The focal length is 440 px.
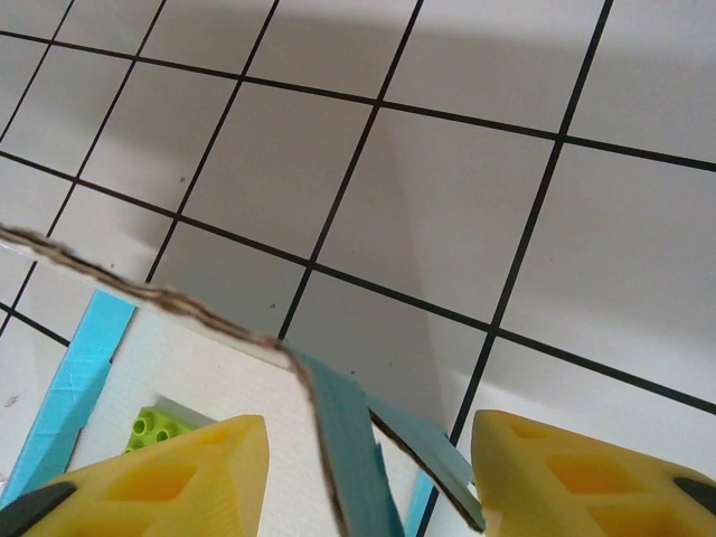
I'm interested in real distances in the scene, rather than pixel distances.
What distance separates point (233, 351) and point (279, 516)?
0.281 ft

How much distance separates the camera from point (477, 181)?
223 millimetres

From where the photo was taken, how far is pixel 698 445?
170mm

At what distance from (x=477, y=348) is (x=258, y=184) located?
156 millimetres

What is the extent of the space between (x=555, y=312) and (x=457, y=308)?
0.143ft

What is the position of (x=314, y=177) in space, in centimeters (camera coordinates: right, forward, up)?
(-2.4, 25.2, 5.5)

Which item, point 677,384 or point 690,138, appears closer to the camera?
point 677,384

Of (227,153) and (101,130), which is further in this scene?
(101,130)

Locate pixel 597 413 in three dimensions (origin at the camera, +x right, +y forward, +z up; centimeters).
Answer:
(10.0, 18.3, -5.9)

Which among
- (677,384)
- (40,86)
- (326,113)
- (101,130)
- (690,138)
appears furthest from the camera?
(40,86)

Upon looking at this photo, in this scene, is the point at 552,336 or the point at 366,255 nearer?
the point at 552,336

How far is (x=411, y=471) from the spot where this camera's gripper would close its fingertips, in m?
0.12

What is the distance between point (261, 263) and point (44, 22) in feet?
1.04

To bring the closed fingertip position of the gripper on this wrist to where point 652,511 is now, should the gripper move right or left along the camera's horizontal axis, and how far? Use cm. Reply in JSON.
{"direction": "right", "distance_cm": 3.6}

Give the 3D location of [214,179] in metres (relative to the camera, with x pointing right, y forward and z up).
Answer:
(-0.089, 0.274, 0.058)

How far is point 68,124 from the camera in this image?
0.33 m

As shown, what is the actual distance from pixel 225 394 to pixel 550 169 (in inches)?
7.96

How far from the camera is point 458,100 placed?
23.6 centimetres

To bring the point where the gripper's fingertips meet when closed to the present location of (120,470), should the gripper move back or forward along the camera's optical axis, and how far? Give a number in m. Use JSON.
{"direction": "back", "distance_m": 0.025}

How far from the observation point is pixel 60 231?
0.30m

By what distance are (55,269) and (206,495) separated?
11.81 inches

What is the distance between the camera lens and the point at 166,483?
71 millimetres

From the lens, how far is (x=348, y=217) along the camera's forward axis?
9.44 inches

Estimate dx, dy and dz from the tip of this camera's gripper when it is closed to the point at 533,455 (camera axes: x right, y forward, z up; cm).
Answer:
(2.5, -2.4, 0.6)

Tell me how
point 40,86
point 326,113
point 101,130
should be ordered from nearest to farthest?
point 326,113 → point 101,130 → point 40,86

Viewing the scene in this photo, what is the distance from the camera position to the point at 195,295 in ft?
0.85

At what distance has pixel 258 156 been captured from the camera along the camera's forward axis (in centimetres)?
26.8
